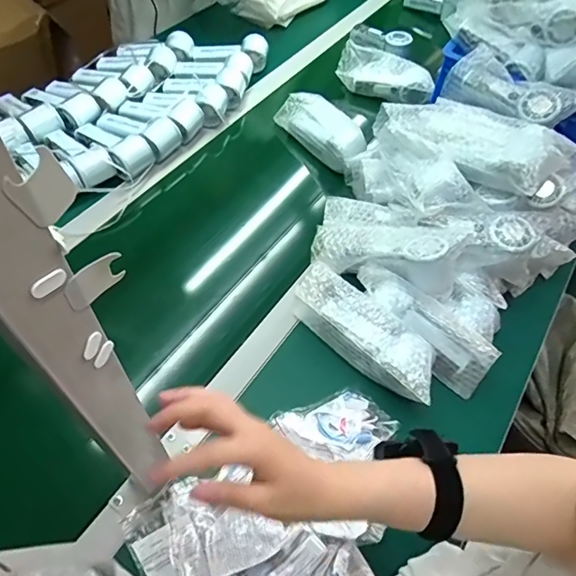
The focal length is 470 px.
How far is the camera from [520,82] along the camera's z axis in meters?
0.724

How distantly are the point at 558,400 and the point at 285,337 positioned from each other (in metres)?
0.589

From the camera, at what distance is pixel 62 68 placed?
1.337 metres

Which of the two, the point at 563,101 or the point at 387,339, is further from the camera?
the point at 563,101

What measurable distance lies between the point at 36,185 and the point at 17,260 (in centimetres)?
3.4

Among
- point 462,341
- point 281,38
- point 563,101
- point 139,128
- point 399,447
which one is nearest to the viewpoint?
point 399,447

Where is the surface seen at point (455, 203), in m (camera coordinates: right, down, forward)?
(0.225, -0.113, 0.631)

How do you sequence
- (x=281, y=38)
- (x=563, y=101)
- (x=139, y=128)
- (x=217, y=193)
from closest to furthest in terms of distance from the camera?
1. (x=563, y=101)
2. (x=139, y=128)
3. (x=281, y=38)
4. (x=217, y=193)

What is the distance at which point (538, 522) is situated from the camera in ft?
1.144

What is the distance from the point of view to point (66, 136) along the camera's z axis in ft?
2.644

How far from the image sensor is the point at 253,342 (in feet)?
2.160

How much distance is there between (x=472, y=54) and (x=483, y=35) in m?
0.053

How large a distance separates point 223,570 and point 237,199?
94.3 centimetres

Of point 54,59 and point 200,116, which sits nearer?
point 200,116

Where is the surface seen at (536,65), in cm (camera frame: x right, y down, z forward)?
(37.6, -33.8, 71.3)

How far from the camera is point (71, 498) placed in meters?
0.715

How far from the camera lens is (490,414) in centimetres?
60.3

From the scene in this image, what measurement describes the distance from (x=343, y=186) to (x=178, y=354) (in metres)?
0.423

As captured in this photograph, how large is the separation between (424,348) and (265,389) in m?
0.228

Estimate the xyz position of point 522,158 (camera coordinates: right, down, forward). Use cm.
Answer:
(30.9, -17.0, 61.9)

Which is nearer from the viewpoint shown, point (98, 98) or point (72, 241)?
point (72, 241)

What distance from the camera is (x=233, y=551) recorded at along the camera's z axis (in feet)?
1.506

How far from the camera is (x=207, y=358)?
0.638 metres
